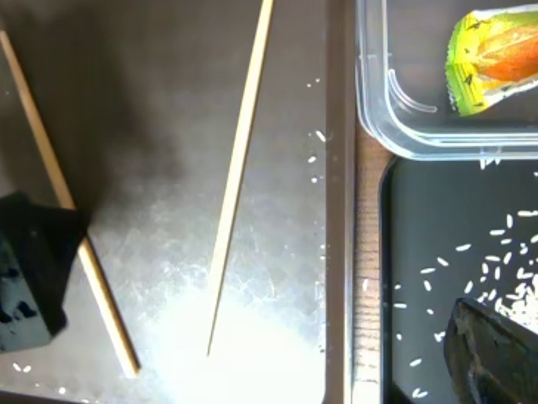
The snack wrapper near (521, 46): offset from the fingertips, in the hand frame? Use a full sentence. From the current fingertip position, the snack wrapper near (521, 46) is reached by moving 0.145 m right, 0.030 m up and 0.151 m forward.
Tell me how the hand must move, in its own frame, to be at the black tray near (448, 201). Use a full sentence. The gripper should go 0.130 m right, 0.052 m down and 0.152 m forward.
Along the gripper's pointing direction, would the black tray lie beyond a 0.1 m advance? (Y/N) Y
